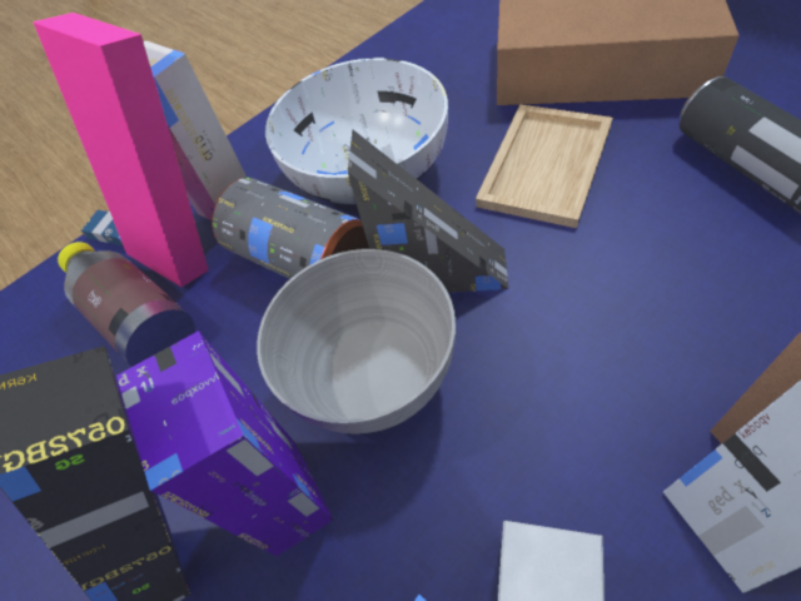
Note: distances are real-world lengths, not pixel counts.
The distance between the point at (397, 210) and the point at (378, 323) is 10 cm.
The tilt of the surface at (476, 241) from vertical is 37 degrees.
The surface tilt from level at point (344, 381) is 0 degrees.
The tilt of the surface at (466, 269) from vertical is 0 degrees.
